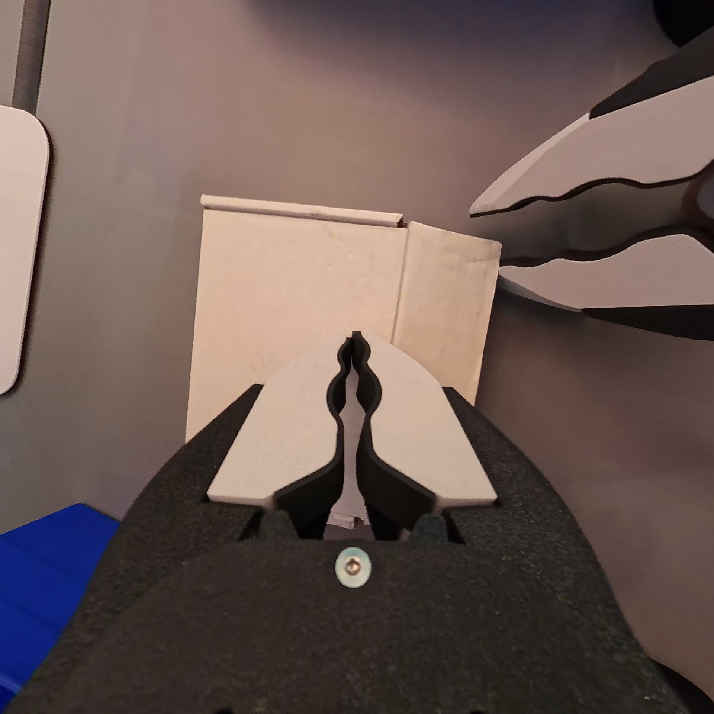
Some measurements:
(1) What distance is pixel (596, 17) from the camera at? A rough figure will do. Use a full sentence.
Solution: Pixel (596, 17) sits 0.16 meters from the camera.
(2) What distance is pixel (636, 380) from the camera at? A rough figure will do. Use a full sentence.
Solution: Pixel (636, 380) sits 0.17 meters from the camera.
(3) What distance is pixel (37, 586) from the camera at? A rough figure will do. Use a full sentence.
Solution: Pixel (37, 586) sits 0.18 meters from the camera.
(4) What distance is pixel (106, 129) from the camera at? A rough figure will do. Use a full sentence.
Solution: Pixel (106, 129) sits 0.22 meters from the camera.
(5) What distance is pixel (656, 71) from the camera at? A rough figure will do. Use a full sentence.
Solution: Pixel (656, 71) sits 0.09 meters from the camera.
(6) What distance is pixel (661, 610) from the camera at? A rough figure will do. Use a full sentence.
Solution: Pixel (661, 610) sits 0.18 meters from the camera.
